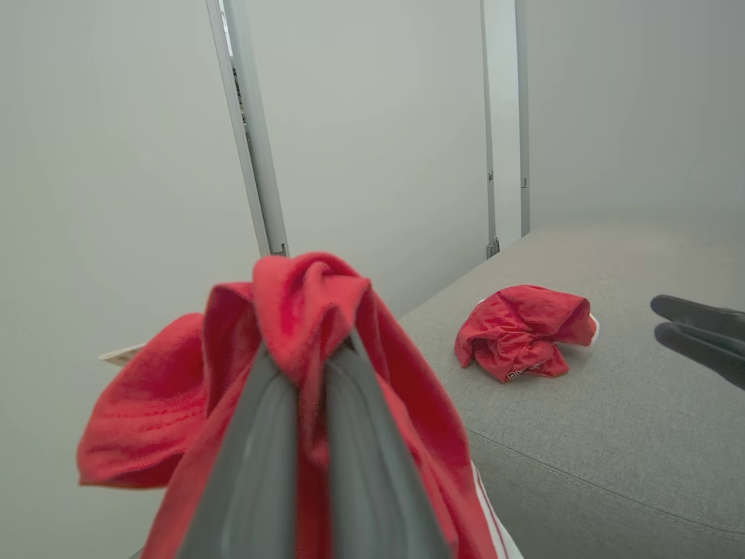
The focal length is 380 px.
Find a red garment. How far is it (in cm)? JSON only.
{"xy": [528, 317], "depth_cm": 47.9}
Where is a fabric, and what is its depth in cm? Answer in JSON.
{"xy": [642, 464], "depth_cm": 34.9}
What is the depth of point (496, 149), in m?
1.384
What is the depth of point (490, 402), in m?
0.465
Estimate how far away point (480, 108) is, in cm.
133.2
